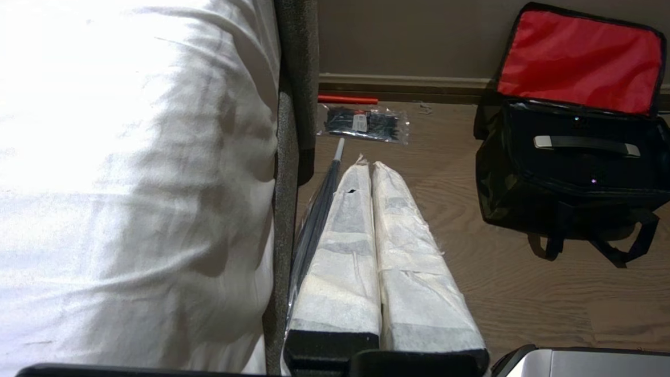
The bag located at (517,199) further away than the point at (31,16)? Write 1 for yes and 0 for no.
1

The case located at (585,166) is how far from the camera? Answer in a sentence.
The camera's distance to the case located at (585,166) comes out to 27 inches.

Which is further off, the point at (170,135) or the point at (574,268)? Use a full sentence.
Ranking the point at (170,135) and the point at (574,268) by depth, the farther comes out as the point at (574,268).

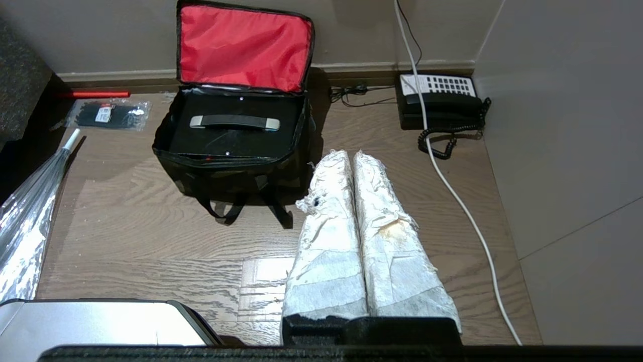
The point at (28,119) further away than the bag located at (200,173)? Write 1 for yes and 0 for no.
1

The point at (517,177) is how far from the camera? Answer in a sentence.
The camera's distance to the point at (517,177) comes out to 28 inches.

Which is further off, the point at (509,71) or the point at (563,338)? Use a full sentence.
Ranking the point at (509,71) and the point at (563,338) by depth, the farther comes out as the point at (509,71).

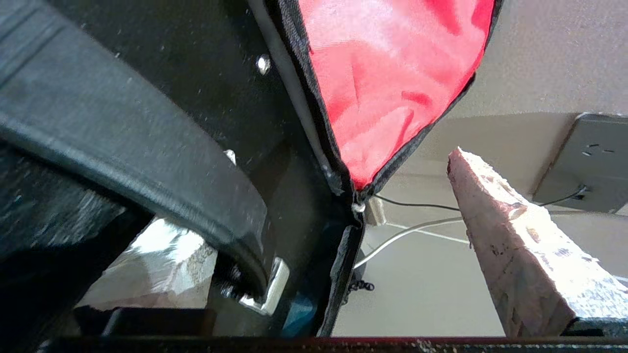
The point at (584,181) further away than the point at (311,261)? Write 1 for yes and 0 for no.
1

The point at (503,84) is how far from the camera? Answer in a sentence.
The camera's distance to the point at (503,84) comes out to 13 inches.

Which is further off, the point at (377,319) or the point at (544,86)? Use a full sentence.
Ranking the point at (377,319) and the point at (544,86) by depth, the farther comes out as the point at (377,319).

